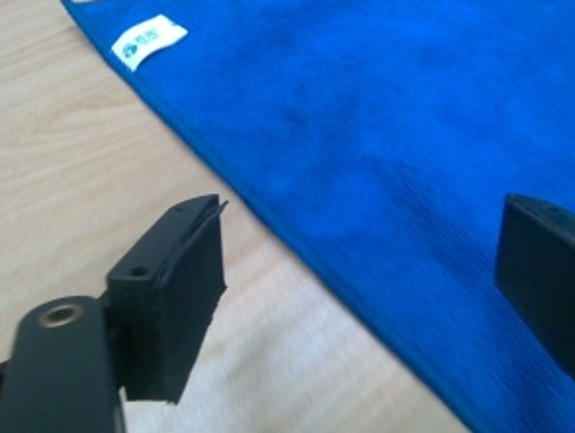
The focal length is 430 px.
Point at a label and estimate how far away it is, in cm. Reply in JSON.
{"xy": [151, 36], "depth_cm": 21.0}
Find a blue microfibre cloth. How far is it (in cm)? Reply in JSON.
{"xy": [388, 93], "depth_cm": 19.3}
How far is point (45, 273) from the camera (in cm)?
14.8
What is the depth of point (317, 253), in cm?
15.2
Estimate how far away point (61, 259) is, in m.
0.15
